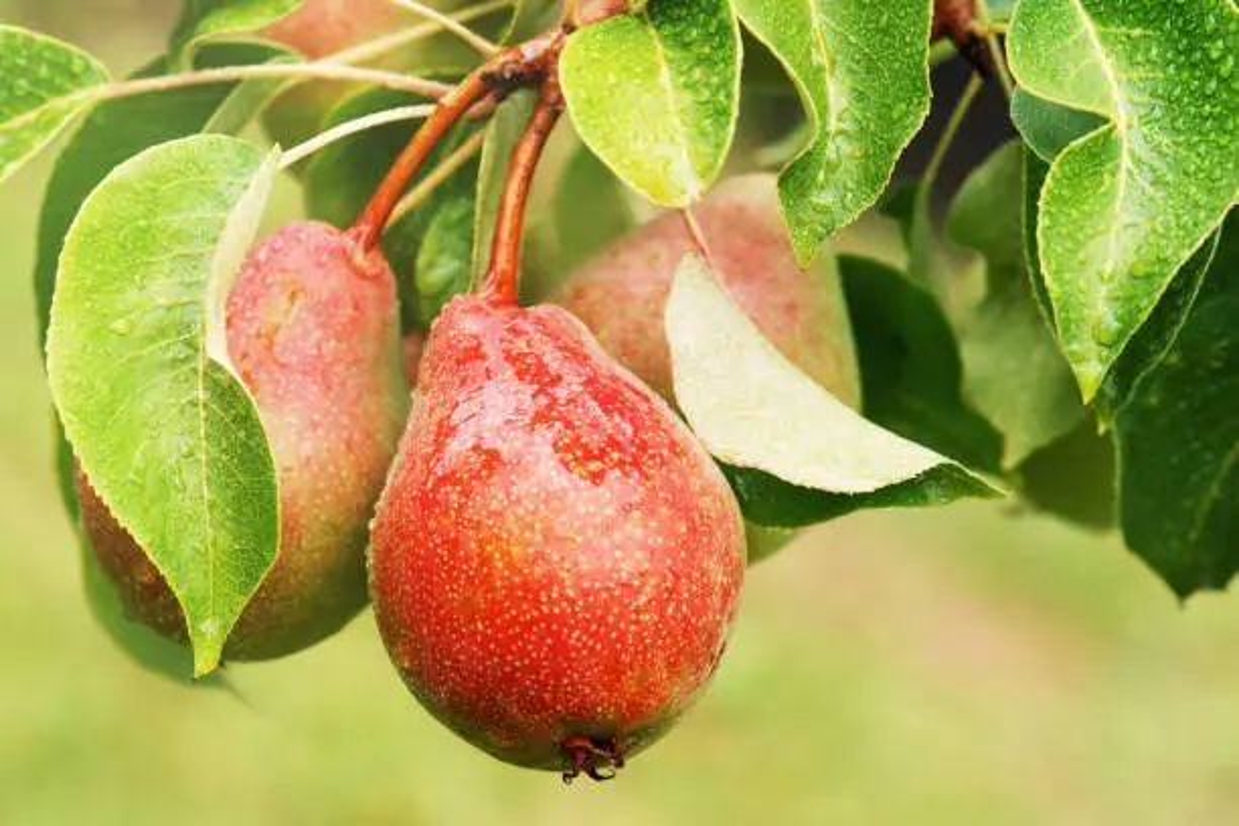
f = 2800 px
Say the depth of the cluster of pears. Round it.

about 49 centimetres

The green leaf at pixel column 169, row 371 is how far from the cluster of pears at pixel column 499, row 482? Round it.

about 6 centimetres

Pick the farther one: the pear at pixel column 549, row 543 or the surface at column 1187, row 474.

the surface at column 1187, row 474

